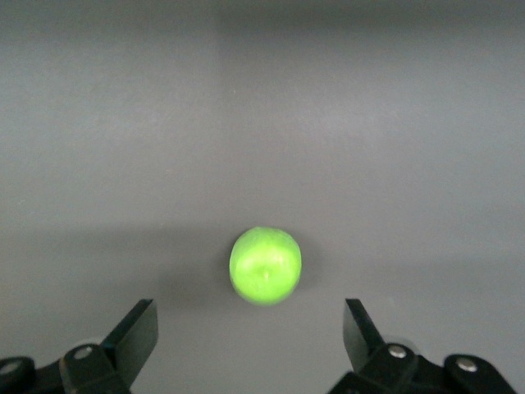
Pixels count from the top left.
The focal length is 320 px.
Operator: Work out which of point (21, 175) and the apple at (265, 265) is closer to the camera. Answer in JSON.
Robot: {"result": "apple at (265, 265)"}
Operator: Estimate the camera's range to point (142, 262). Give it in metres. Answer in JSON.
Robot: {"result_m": 0.37}
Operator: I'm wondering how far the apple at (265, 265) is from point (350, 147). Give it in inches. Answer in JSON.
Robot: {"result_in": 6}
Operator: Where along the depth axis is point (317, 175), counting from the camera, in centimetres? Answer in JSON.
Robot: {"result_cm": 36}
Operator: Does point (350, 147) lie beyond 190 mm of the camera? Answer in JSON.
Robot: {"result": true}
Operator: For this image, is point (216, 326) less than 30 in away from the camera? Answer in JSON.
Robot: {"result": true}
